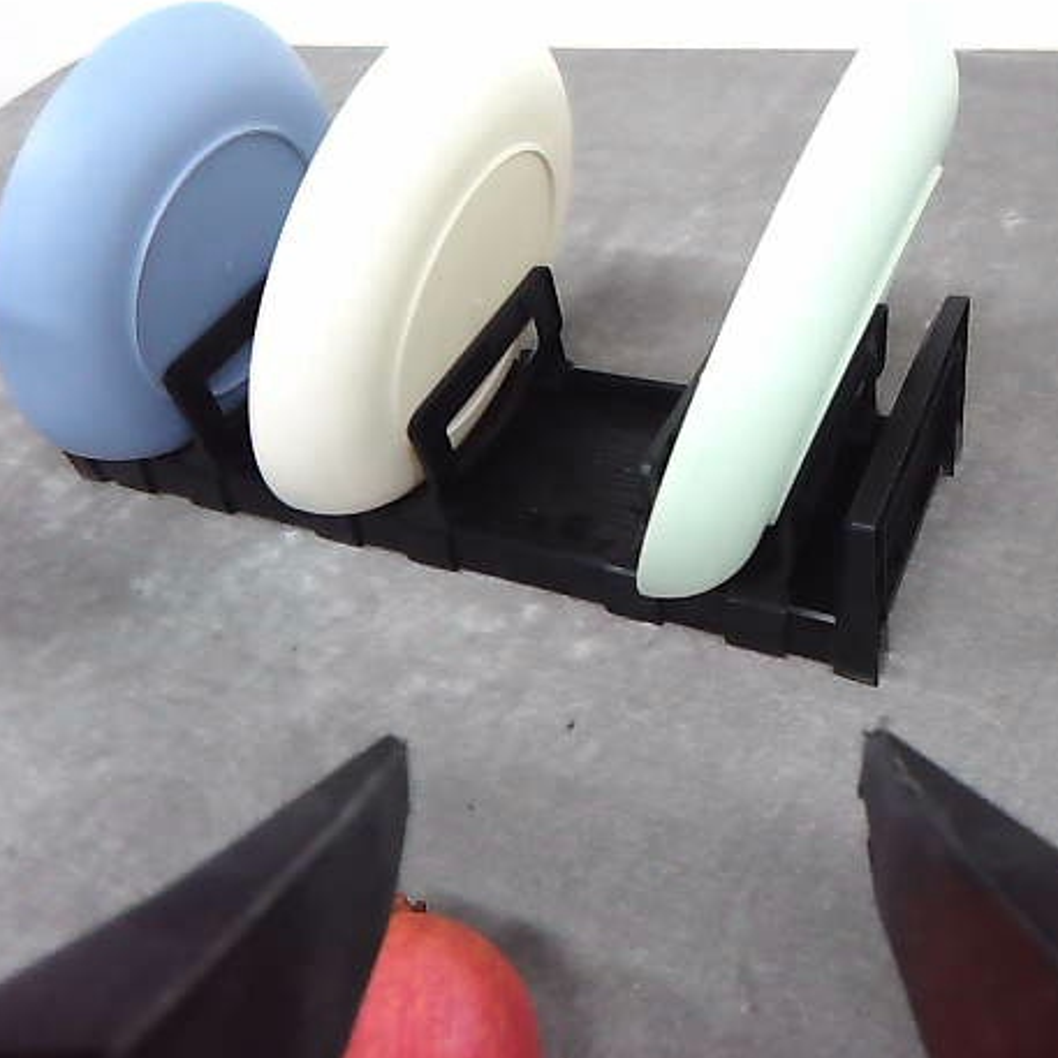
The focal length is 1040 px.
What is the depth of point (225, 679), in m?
0.41
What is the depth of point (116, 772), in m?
0.39
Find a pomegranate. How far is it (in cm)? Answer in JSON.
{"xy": [438, 1003], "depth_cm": 24.4}
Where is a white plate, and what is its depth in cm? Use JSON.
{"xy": [415, 278], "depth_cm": 33.5}
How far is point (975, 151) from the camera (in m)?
0.57
